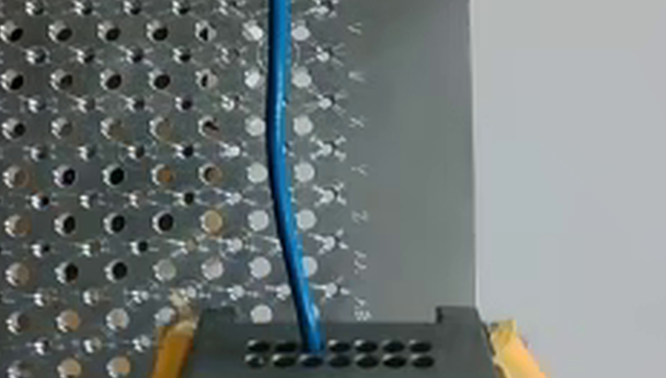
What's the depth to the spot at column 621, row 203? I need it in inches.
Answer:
about 15.2 inches
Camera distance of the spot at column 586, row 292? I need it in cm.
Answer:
about 38.6 centimeters
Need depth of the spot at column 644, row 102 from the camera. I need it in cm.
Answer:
about 38.7 centimeters
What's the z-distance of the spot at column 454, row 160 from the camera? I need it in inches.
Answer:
about 14.6 inches
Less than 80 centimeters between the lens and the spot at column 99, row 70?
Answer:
yes
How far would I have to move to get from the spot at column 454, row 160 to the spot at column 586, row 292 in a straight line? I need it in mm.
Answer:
about 86 millimeters
